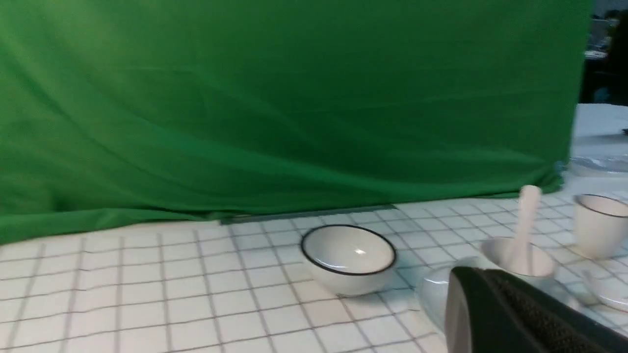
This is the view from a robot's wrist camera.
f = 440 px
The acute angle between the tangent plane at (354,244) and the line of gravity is 44°.
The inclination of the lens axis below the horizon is 22°.
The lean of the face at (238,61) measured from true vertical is 0°.
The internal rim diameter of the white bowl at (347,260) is 4.0 in.
